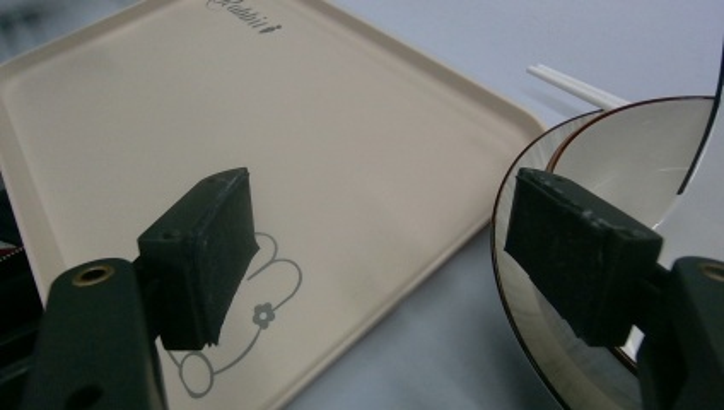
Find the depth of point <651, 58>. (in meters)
About 0.241 m from the camera.
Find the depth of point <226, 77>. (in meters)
About 0.284 m from the camera.
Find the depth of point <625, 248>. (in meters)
About 0.070 m from the camera.
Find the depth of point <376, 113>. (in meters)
About 0.239 m from the camera.
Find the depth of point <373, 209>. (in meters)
About 0.196 m from the camera.
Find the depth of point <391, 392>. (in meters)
About 0.153 m from the camera.
